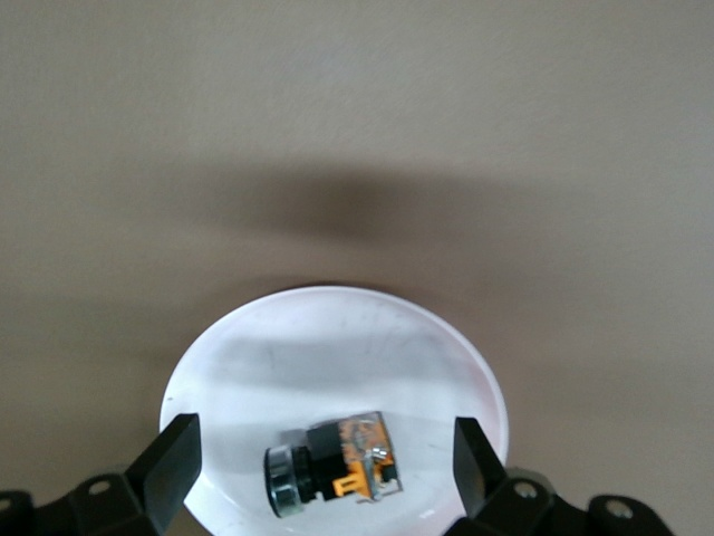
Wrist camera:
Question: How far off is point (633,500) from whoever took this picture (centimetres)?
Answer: About 9.8 centimetres.

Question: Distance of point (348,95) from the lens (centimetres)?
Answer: About 19.8 centimetres.

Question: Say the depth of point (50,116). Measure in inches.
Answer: About 7.9 inches.

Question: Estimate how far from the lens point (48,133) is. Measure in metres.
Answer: About 0.203 metres.

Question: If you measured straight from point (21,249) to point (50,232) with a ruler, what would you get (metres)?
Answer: About 0.019 metres.

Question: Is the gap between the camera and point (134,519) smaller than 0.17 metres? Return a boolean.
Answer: True

